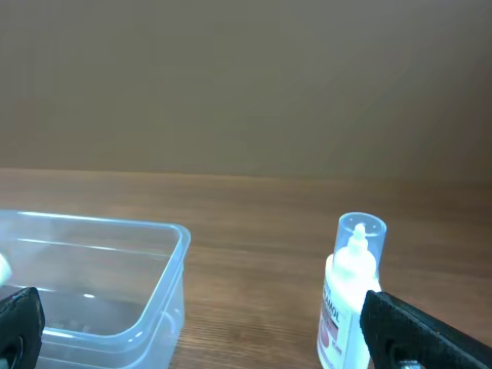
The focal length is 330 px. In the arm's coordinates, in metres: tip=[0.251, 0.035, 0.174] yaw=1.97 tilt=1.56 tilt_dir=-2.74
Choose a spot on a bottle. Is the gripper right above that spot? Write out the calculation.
Bottle: pixel (354, 260)
Spot straight below the gripper: below the picture
Gap right in the picture ≈ 0.092 m
Gap up in the picture ≈ 0.110 m
Picture right, in the arm's axes = (cos(yaw), sin(yaw)) = (cos(1.97), sin(1.97)) = (-0.389, 0.921)
Picture up, in the arm's axes = (-sin(yaw), cos(yaw)) = (-0.921, -0.389)
Move = gap right × picture right + gap up × picture up = 0.092 × (-0.389, 0.921) + 0.110 × (-0.921, -0.389) = (-0.137, 0.042) m
Goal = tip + move = (0.251, 0.035) + (-0.137, 0.042) = (0.114, 0.077) m
Length of the move = √((-0.137)² + 0.042²) = 0.143 m
Lined up (within 0.02 m)? 0.143 ≥ 0.02, so no
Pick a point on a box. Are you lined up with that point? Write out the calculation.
Box: pixel (101, 264)
Spot straight below the gripper: below the picture
Gap right in the picture ≈ -0.119 m
Gap up in the picture ≈ 0.198 m
Picture right, in the arm's axes = (cos(yaw), sin(yaw)) = (cos(1.97), sin(1.97)) = (-0.389, 0.921)
Picture up, in the arm's axes = (-sin(yaw), cos(yaw)) = (-0.921, -0.389)
Move = gap right × picture right + gap up × picture up = -0.119 × (-0.389, 0.921) + 0.198 × (-0.921, -0.389) = (-0.136, -0.187) m
Goal = tip + move = (0.251, 0.035) + (-0.136, -0.187) = (0.115, -0.152) m
Length of the move = √((-0.136)² + (-0.187)²) = 0.231 m
Lined up (within 0.02 m)? 0.231 ≥ 0.02, so no
